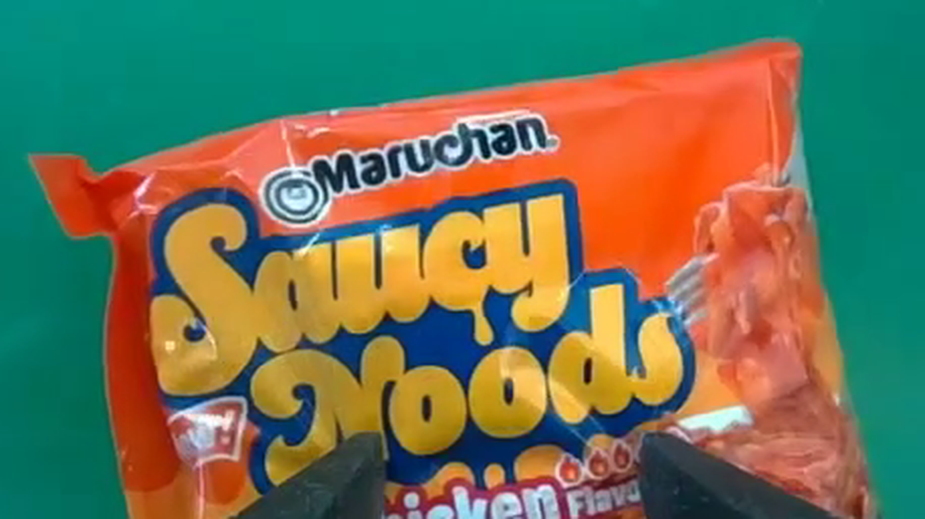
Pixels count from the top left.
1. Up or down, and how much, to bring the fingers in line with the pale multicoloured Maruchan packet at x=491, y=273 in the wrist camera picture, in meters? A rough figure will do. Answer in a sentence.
The gripper's vertical error to the pale multicoloured Maruchan packet, expressed in its own frame, is 0.03 m up.
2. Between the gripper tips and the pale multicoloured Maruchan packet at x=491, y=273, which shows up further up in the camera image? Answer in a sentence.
The pale multicoloured Maruchan packet at x=491, y=273 is further up in the camera image.
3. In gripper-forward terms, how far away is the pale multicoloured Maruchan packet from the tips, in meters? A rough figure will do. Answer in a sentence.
Along where the gripper points, the separation between its tips and the pale multicoloured Maruchan packet is 0.01 m.
